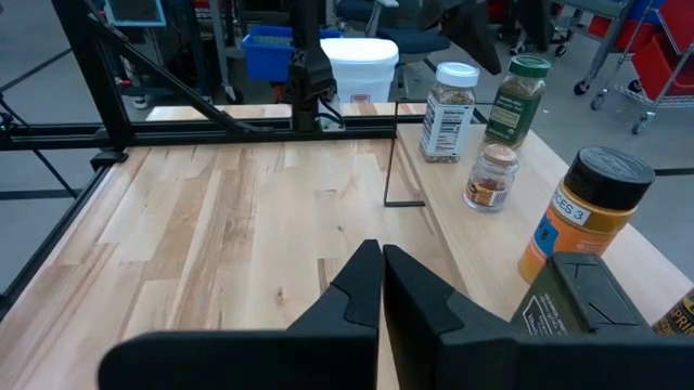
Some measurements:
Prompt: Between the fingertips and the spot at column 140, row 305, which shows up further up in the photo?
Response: The fingertips are further up in the photo.

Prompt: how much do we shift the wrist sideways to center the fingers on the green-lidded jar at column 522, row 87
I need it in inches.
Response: Best guess: 7.6 inches to the right.

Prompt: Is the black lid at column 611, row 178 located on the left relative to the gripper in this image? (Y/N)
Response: N.

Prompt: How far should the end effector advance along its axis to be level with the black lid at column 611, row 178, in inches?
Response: The black lid at column 611, row 178 is 4.3 inches ahead.

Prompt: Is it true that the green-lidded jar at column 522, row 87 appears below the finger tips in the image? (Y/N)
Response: N.

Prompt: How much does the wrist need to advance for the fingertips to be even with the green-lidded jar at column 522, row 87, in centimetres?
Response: Still 33.6 centimetres.

